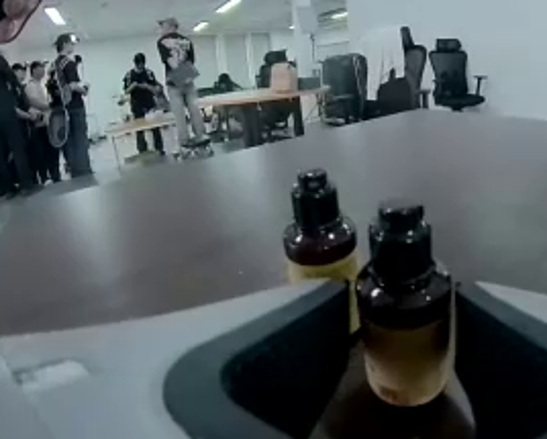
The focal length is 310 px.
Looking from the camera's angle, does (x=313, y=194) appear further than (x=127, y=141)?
No

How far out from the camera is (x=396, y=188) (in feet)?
0.930

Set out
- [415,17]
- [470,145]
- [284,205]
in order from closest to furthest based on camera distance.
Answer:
1. [284,205]
2. [470,145]
3. [415,17]

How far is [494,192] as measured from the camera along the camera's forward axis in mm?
226

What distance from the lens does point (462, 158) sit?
0.319 metres

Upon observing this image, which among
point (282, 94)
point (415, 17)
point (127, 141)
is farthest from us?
point (127, 141)

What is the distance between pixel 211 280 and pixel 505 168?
0.989ft

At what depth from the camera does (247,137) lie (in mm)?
2188

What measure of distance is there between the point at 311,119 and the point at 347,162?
4822 mm

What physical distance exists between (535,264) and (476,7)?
3884mm

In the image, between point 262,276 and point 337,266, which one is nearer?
point 337,266

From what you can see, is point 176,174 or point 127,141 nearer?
point 176,174

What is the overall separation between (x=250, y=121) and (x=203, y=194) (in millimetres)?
1891

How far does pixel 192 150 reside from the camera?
12.567 ft

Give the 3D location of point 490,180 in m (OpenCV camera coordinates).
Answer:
(0.207, -0.029, 0.249)

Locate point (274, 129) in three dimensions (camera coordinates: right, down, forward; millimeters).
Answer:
(-24, -1096, 3853)

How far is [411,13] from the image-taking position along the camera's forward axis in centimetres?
319.9

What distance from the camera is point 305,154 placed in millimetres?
444

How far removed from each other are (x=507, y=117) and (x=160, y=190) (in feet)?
2.006

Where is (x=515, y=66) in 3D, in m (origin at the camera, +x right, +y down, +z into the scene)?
(2.537, -1.601, 2.326)

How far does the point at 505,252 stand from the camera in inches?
6.30

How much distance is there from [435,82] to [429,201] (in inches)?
141.91

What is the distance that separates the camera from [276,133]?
387.7 centimetres
